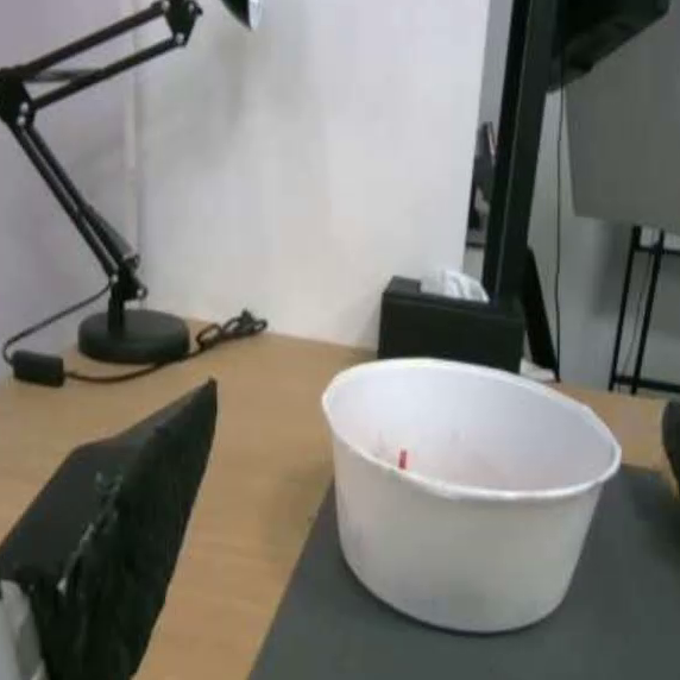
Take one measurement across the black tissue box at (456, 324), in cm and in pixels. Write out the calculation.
Physical span ≈ 19.9 cm
Endpoints: (379, 316), (523, 332)
Apparent span = √((523 - 379)² + (332 - 316)²) = 145 px
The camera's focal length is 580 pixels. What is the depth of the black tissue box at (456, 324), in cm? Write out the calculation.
Depth = focal length · physical span / apparent span = 580 · 19.9 / 145 = 79.6 cm
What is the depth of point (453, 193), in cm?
88.0
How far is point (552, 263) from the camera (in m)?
2.799
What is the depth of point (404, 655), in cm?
39.0
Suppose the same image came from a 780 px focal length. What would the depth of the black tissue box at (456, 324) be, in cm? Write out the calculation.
Depth = focal length · physical span / apparent span = 780 · 19.9 / 145 = 107.0 cm
